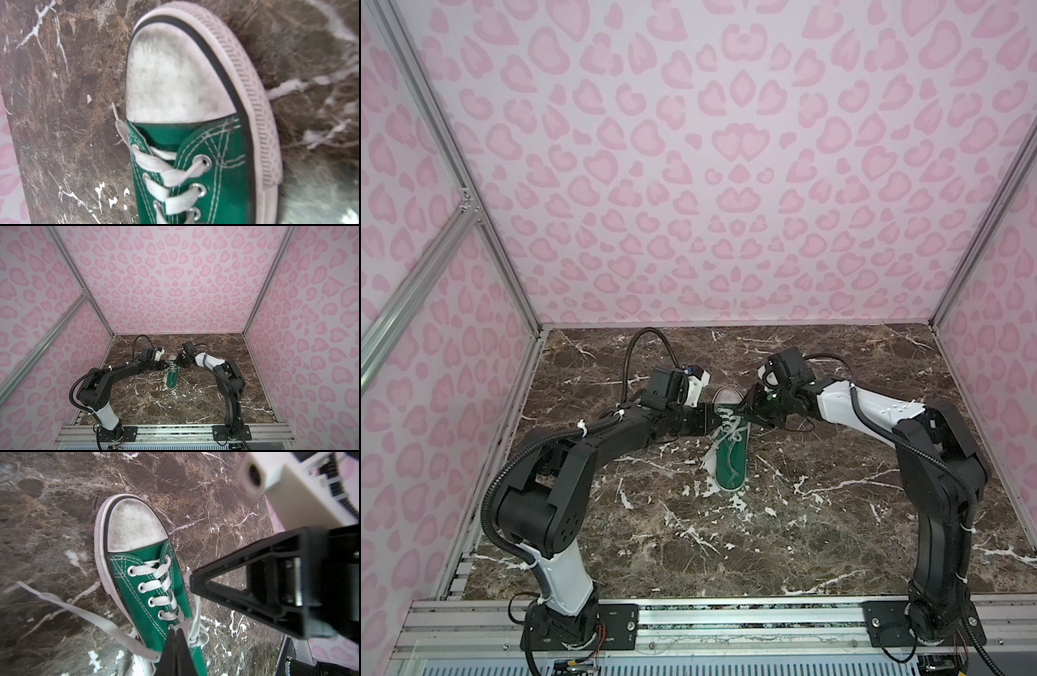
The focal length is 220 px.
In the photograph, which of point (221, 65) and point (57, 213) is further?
point (57, 213)

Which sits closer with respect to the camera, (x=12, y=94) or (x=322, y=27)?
(x=322, y=27)

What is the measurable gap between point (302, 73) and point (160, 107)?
0.070 metres

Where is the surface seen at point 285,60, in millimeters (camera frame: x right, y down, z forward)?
(52, -24, 114)

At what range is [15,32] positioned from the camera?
352 millimetres

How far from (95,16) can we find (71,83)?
87 millimetres

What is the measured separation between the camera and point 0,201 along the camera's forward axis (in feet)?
1.736

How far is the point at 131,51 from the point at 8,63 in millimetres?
406

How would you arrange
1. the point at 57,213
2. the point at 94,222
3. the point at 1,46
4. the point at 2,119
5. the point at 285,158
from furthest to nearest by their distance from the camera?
the point at 2,119, the point at 1,46, the point at 57,213, the point at 94,222, the point at 285,158

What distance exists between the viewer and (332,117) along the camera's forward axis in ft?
0.343

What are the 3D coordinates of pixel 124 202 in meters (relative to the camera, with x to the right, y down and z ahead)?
(-0.059, 0.090, 0.228)

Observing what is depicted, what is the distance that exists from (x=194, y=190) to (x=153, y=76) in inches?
2.33

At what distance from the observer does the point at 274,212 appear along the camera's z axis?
11.2 centimetres

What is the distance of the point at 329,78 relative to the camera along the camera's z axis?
10.3 cm

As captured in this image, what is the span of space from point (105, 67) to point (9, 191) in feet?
1.791

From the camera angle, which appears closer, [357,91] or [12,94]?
[357,91]

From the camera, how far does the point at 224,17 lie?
130 millimetres

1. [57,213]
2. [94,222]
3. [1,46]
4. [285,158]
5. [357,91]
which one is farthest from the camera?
[1,46]

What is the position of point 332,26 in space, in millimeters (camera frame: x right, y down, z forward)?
(65, -34, 100)

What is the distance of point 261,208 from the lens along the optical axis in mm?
109

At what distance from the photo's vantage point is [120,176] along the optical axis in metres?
0.226

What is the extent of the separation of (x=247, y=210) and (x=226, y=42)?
0.249 ft

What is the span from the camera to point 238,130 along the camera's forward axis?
0.102 metres
